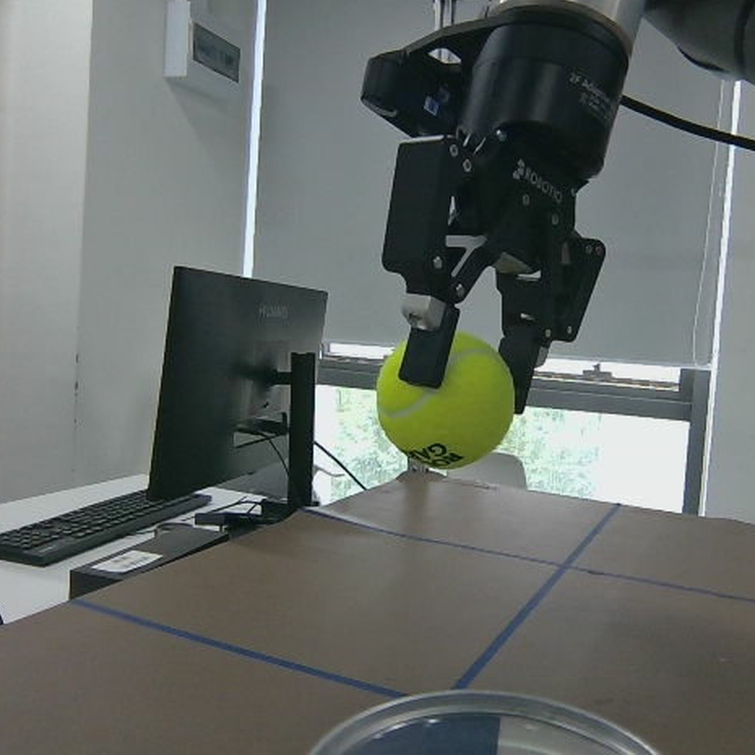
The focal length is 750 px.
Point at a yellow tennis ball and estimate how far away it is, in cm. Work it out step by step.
Position in the image: (450, 426)
Opposite edges: (378, 416), (511, 387)
Size in the image = sqrt((511 - 378)^2 + (416 - 387)^2) = 136 px
Actual size: about 6.3 cm
Depth = focal length * actual size / size in the image = 750 * 6.3 / 136 = 34.7 cm
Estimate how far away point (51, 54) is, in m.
2.090
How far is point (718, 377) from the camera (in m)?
2.295
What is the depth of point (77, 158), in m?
2.084
